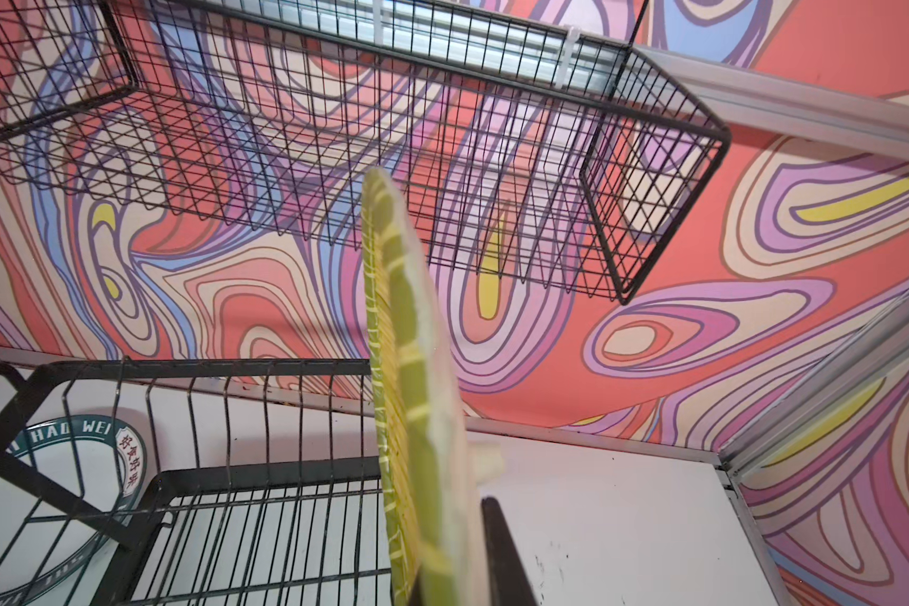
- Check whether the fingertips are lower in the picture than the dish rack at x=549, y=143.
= yes
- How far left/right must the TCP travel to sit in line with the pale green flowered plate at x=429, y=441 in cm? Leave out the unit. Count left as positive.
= 0.5
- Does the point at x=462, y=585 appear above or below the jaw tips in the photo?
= below
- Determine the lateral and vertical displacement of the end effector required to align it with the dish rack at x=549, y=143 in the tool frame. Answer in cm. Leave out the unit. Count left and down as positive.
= [-8.4, -7.3]
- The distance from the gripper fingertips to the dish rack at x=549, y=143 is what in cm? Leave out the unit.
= 31.8
